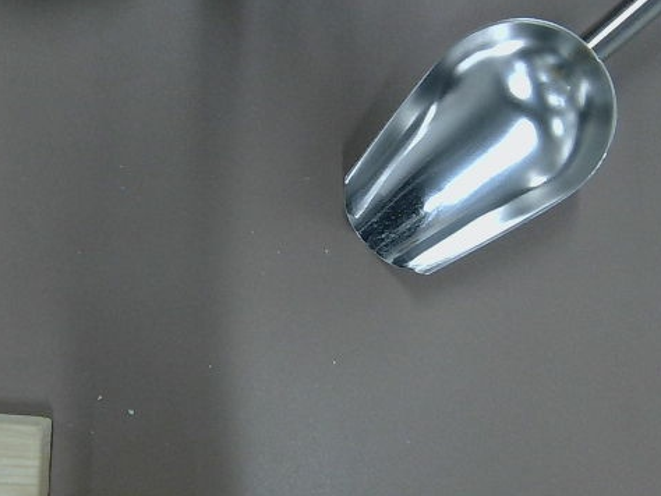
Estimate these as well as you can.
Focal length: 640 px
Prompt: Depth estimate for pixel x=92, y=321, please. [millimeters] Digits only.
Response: 361

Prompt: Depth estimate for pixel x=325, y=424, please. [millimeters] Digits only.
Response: 368

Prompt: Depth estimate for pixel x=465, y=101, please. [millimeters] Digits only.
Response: 342

